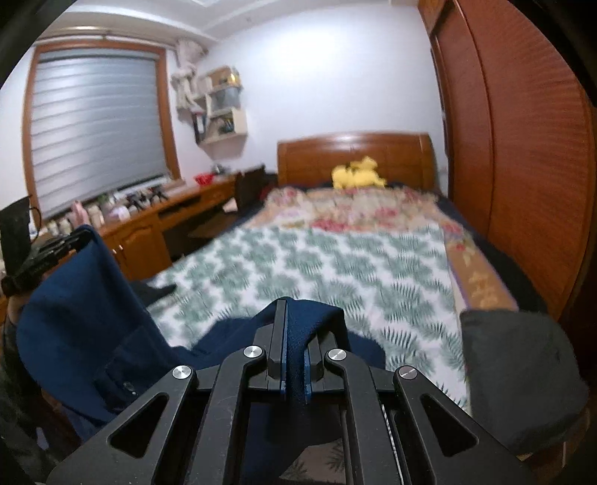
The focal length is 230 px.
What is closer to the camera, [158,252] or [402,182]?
[158,252]

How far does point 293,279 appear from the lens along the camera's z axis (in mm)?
810

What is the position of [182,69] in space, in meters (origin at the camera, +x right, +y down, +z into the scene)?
(-1.082, -1.756, 1.558)

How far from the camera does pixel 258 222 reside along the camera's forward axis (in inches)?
58.88

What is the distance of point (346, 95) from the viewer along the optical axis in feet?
5.72

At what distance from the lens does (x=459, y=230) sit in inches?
32.47

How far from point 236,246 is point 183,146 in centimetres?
162.6

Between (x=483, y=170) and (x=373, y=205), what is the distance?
31.78 inches

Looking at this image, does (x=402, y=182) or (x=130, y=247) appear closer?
(x=130, y=247)

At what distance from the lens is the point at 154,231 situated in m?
1.39

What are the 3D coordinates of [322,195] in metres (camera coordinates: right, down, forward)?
(0.242, -0.413, 1.786)

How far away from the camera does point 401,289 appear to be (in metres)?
0.65

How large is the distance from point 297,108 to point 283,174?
2.276 feet

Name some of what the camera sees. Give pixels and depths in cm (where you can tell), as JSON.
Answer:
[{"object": "dark grey garment", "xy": [519, 377]}, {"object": "wooden desk", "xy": [149, 224], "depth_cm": 135.2}, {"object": "floral quilt", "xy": [358, 209], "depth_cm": 150.6}, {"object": "jacket", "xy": [86, 328]}]

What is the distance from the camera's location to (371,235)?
105.7 centimetres

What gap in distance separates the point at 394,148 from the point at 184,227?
74.99 inches

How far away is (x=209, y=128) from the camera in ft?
6.93

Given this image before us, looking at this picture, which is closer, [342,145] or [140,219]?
[140,219]
